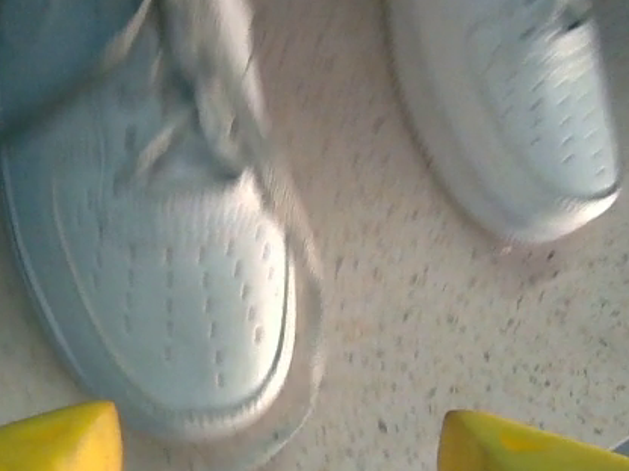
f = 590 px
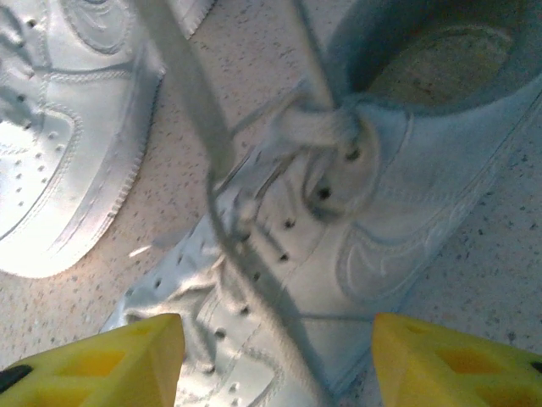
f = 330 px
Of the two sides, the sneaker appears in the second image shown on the left.
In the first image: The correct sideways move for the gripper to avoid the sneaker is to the left.
